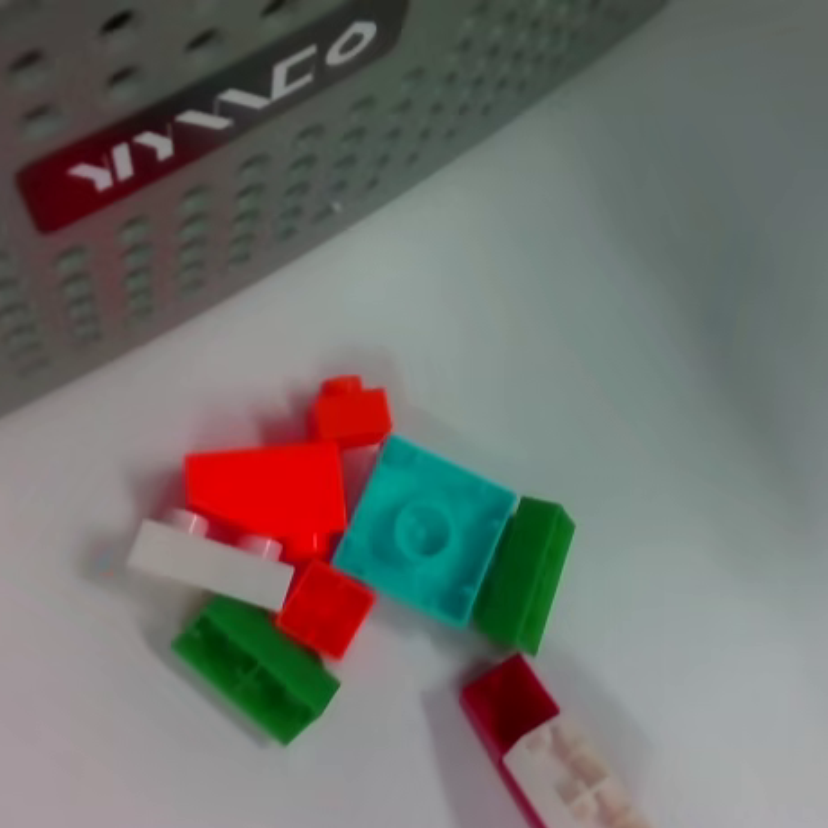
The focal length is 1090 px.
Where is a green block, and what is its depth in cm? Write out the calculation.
Position in the image: (276, 683)
Edge pixels: (200, 616), (316, 718)
Span in pixels = sqrt((316 - 200)**2 + (718 - 616)**2) = 154 px
True span ~ 3.1 cm
Depth = focal length * true span / span in pixels = 1090 * 3.1 / 154 = 21.9 cm
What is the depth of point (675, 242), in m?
0.27
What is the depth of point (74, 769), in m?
0.22
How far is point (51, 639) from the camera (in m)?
0.22
